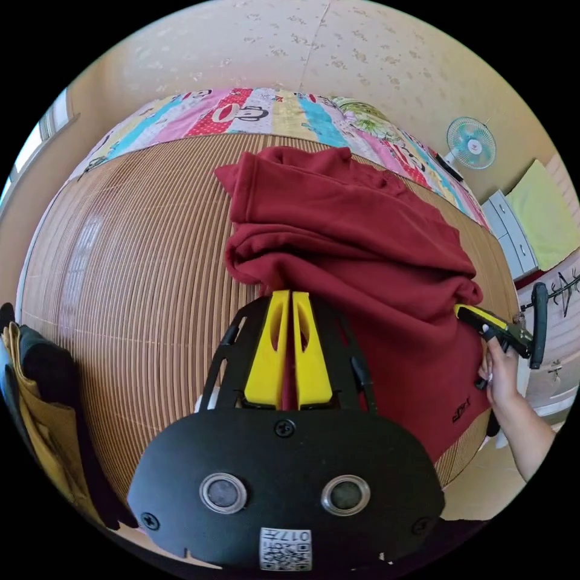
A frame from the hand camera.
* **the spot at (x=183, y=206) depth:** 19.0 cm.
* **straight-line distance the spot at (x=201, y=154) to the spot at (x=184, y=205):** 15.2 cm.
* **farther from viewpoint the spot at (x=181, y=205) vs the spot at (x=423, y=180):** The spot at (x=423, y=180).
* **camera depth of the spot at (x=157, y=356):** 13.5 cm.
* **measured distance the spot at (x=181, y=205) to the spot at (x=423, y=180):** 71.3 cm.
